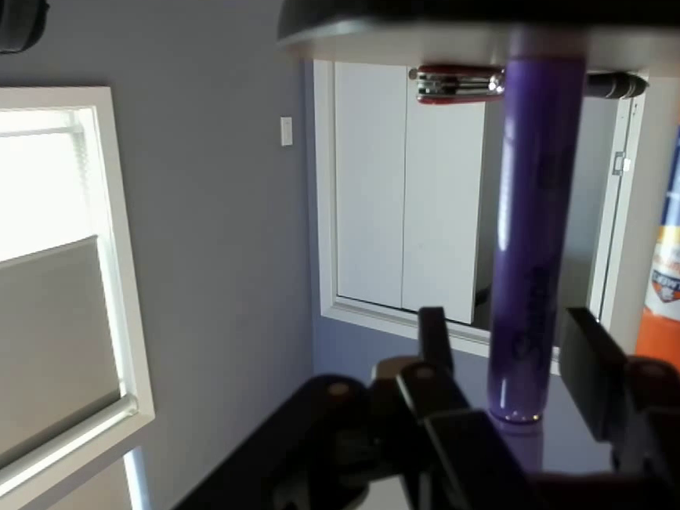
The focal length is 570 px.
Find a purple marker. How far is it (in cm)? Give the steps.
Pixel: (543, 96)
Edges: (497, 237), (562, 241)
Apparent size = √((562 − 497)² + (241 − 237)²) = 65 px
Real size ≈ 1.5 cm
Depth = focal length × real size ÷ apparent size = 570 × 1.5 ÷ 65 = 13.2 cm
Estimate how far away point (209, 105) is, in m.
2.024
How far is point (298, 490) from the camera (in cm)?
9.2
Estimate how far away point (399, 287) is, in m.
2.606
